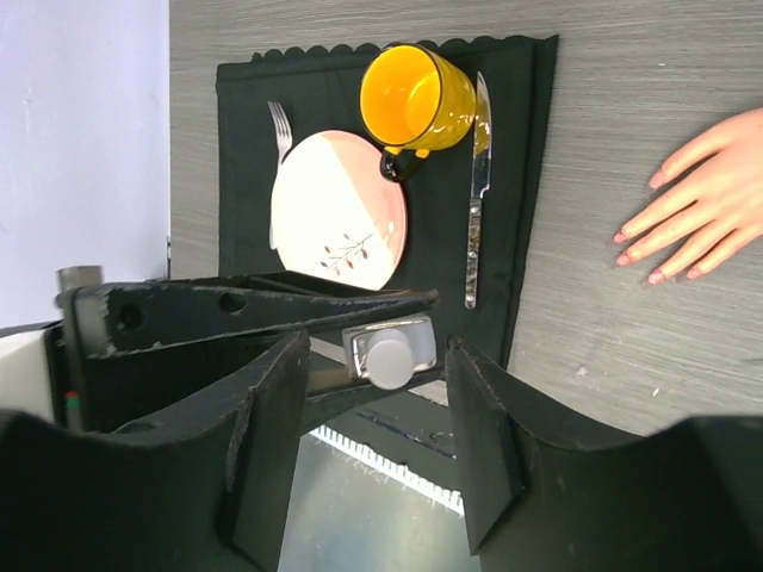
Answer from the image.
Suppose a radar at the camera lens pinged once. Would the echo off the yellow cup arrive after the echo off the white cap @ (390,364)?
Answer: yes
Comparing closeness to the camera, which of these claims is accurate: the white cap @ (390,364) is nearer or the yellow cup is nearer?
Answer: the white cap is nearer
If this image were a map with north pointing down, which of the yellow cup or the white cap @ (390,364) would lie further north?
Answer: the white cap
